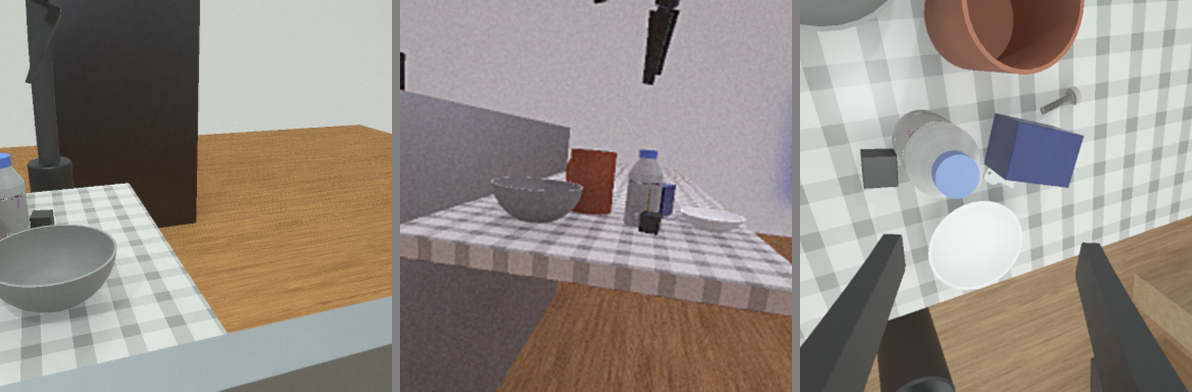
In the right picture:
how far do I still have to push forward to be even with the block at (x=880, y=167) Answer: 17.1 cm.
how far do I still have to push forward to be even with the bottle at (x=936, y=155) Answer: 11.7 cm.
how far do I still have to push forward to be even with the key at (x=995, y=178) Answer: 23.6 cm.
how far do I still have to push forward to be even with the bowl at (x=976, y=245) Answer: 21.5 cm.
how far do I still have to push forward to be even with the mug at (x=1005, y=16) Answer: 25.9 cm.
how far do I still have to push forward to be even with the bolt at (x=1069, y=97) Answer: 26.9 cm.
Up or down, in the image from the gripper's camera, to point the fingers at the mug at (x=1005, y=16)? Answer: Up.
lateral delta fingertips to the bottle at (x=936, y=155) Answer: Left by 4.1 cm.
